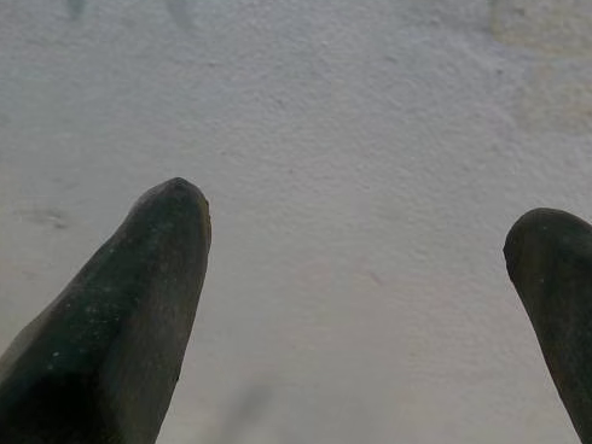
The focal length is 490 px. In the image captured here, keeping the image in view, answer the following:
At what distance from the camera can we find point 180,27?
0.203 metres

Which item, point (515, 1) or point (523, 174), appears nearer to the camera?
point (515, 1)

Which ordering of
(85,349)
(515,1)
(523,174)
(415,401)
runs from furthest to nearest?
(415,401) → (523,174) → (515,1) → (85,349)

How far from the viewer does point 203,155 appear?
0.238 m

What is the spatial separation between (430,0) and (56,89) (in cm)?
18.4

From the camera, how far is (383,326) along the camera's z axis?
261 mm

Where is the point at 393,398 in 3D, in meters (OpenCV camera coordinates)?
(0.059, 0.107, 0.294)

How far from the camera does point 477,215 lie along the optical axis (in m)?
0.201

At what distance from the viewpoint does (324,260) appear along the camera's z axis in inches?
9.79

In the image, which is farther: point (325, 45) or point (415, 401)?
point (415, 401)

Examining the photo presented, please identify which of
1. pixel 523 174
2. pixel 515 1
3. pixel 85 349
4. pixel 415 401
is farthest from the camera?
pixel 415 401

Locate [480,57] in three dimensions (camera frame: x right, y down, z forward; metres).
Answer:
(0.064, -0.058, 0.165)

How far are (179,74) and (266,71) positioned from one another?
0.042 meters

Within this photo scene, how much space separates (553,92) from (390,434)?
242mm

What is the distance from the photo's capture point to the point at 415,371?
273 millimetres

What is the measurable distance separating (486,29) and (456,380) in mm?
187

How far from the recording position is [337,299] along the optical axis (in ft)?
0.860

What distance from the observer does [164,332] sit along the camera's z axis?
77 mm

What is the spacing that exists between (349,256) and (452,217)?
0.057 metres

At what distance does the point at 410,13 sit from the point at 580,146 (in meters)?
0.078

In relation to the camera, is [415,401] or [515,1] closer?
[515,1]

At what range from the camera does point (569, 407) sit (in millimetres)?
80

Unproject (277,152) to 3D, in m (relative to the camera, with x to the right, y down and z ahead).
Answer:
(-0.008, -0.031, 0.222)
